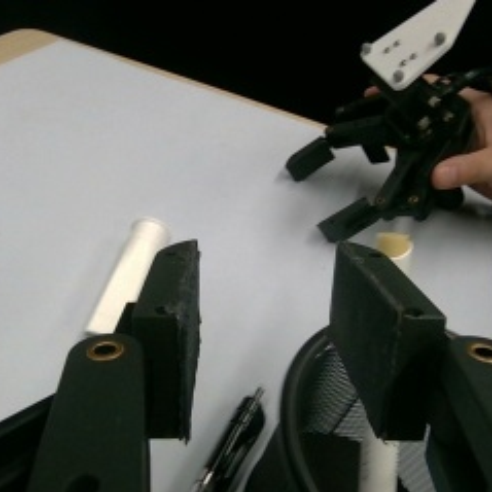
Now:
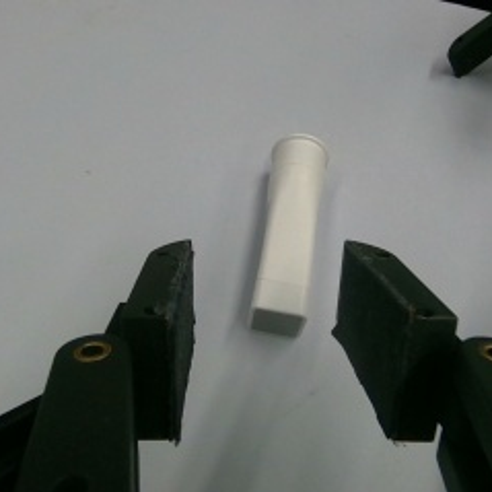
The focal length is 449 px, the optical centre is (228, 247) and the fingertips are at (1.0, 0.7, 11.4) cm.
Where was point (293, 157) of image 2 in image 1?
[139, 233]
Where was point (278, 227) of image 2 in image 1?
[116, 280]
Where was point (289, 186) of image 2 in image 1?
[130, 253]
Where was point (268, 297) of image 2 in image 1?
[98, 324]
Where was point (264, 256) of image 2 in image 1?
[102, 298]
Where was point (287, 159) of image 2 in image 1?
[134, 234]
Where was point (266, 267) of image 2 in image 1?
[101, 305]
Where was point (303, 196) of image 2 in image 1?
[140, 260]
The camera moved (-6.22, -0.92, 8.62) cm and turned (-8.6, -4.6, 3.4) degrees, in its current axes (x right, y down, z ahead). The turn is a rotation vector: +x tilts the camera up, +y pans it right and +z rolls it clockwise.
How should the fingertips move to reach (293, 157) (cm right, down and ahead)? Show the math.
In image 1: (139, 233)
Lens distortion: small
With the camera's turn undone = (139, 233) rotated by (8.6, 4.6, -3.4) degrees = (172, 170)
Shift in x = 172 - 293 = -121 px
Pixels from centre = 172 - 228 = -56 px
Depth = (focal length · move right - pixels from centre · move ahead) / shift = (449 · (-6.22) - (-56) · 8.62) / (-121) = (-2792.78 - (-482.72)) / (-121) = -2310.06 / (-121) = 19.1 cm
Right of the camera = (x - centre x) · depth / focal length = (293 - 228) · 19.1 / 449 = 2.8 cm
Down from the camera = (y - centre y) · depth / focal length = (157 - 247) · 19.1 / 449 = -3.8 cm
Offset = (right, down, depth) - fingertips = (2.8, -3.8, 19.1) - (1.0, 0.7, 11.4) = (1.8, -4.5, 7.7) cm
Is that point where the fingertips would close? no
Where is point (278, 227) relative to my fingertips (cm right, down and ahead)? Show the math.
In image 1: (116, 280)
Lens distortion: small
With the camera's turn undone = (116, 280) rotated by (8.6, 4.6, -3.4) degrees = (154, 218)
Shift in x = 154 - 278 = -124 px
Pixels from centre = 154 - 228 = -74 px
Depth = (focal length · move right - pixels from centre · move ahead) / shift = (449 · (-6.22) - (-74) · 8.62) / (-124) = (-2792.78 - (-637.88)) / (-124) = -2154.9 / (-124) = 17.4 cm
Right of the camera = (x - centre x) · depth / focal length = (278 - 228) · 17.4 / 449 = 1.9 cm
Down from the camera = (y - centre y) · depth / focal length = (227 - 247) · 17.4 / 449 = -0.8 cm
Offset = (right, down, depth) - fingertips = (1.9, -0.8, 17.4) - (1.0, 0.7, 11.4) = (0.9, -1.5, 6.0) cm
Is that point where the fingertips would close? no
